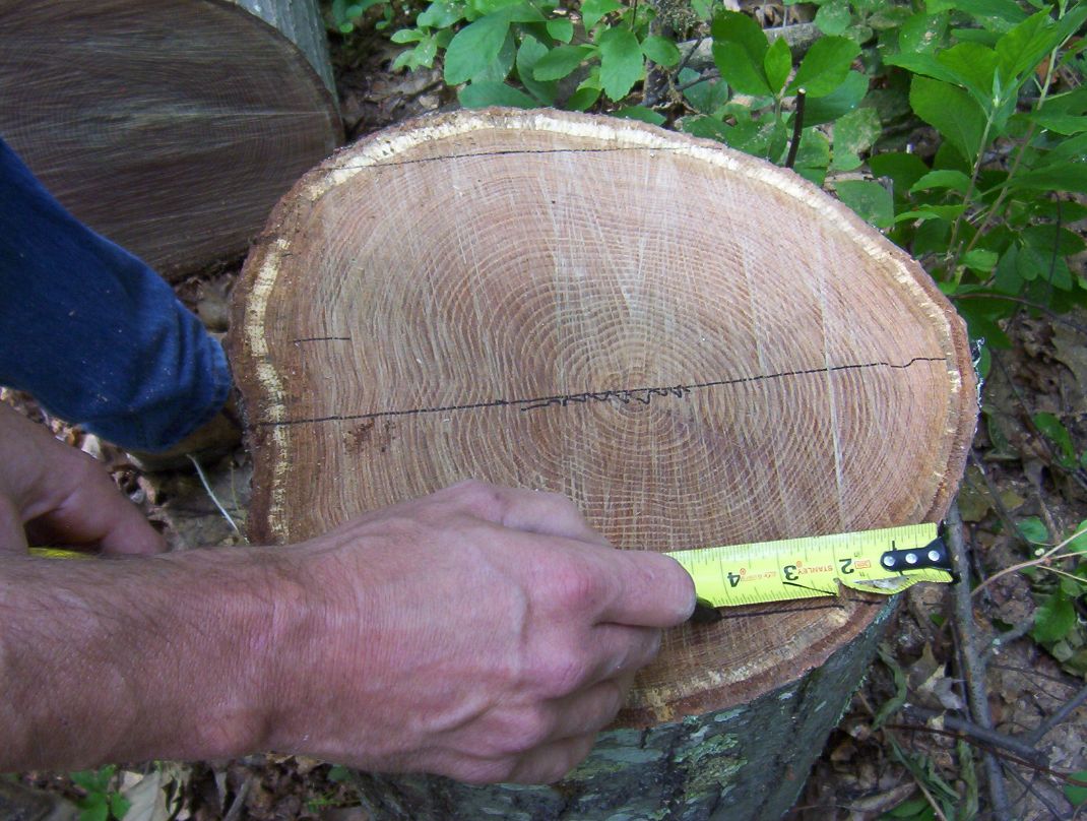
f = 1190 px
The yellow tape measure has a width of 2.7 cm.
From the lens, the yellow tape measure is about 53.8 cm away.
